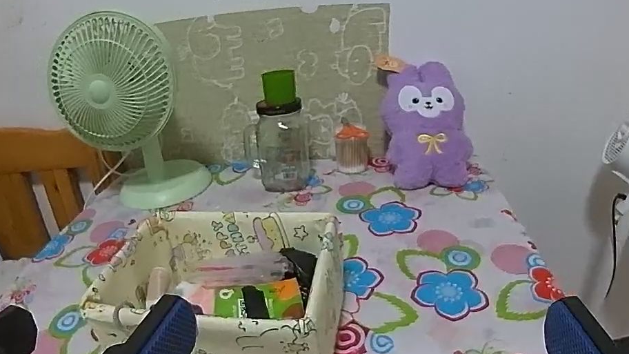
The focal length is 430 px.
Of the two upright gridlines in a rule-of-thirds overlay, which one, right or left, is more distant from the purple plush rabbit? Answer in JSON.

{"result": "left"}

Which side of the image, left or right, is nearer to the purple plush rabbit? Answer in JSON.

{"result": "right"}

